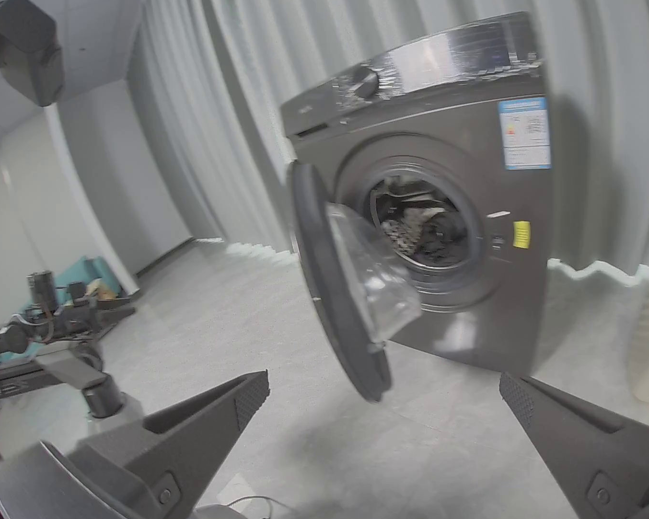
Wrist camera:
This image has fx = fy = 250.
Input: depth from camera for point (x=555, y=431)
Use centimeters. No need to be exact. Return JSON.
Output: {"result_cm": 5}
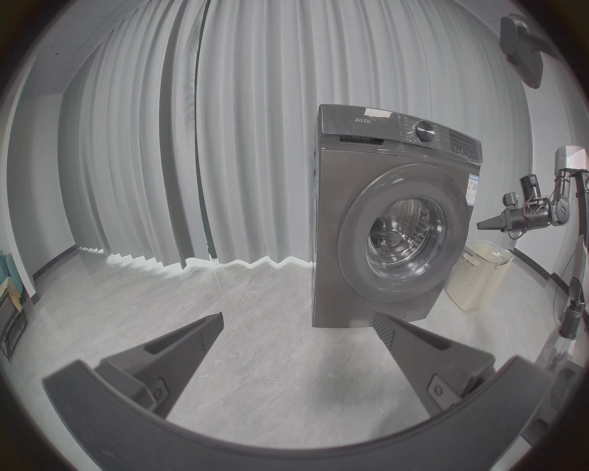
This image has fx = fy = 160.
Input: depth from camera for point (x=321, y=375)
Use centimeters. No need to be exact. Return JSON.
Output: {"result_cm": 47}
